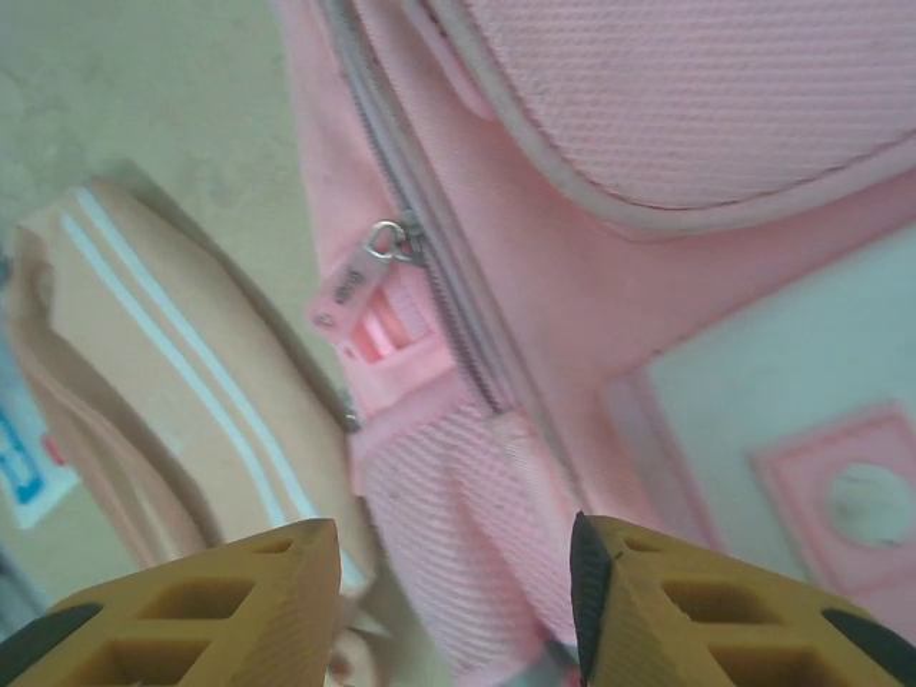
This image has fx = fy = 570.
Going 30 centimetres along the direction the fingers point: short of the pencil pouch near (x=171, y=372) still? Reply YES or NO.
NO
Left of the end effector or right of it, where's the pencil pouch near (x=171, y=372)? Reply in plain English.
Left, I think.
